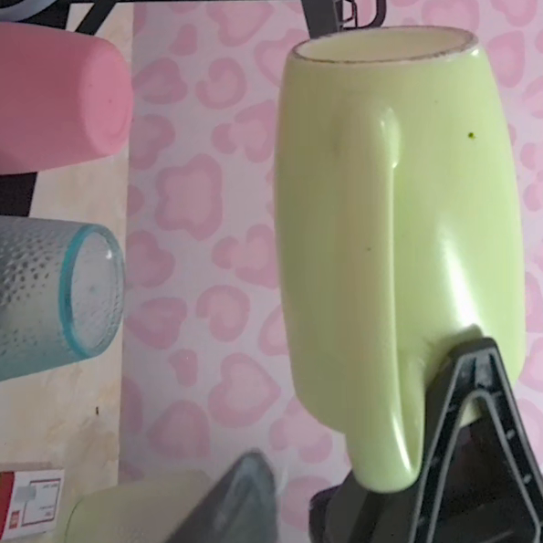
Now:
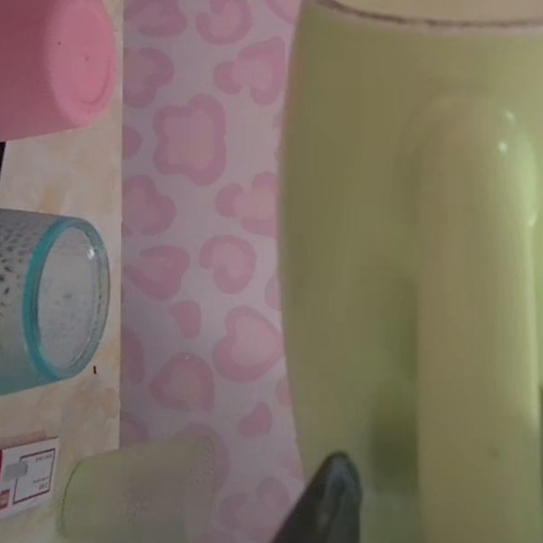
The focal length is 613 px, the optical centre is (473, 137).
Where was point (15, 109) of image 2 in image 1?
[49, 140]
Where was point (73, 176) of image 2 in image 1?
hidden
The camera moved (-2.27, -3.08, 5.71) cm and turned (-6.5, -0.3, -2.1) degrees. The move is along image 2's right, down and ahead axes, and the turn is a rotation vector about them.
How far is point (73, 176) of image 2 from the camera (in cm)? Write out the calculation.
Match in image 1: hidden, so can't triangulate
Depth by eye ≈ 49.8 cm
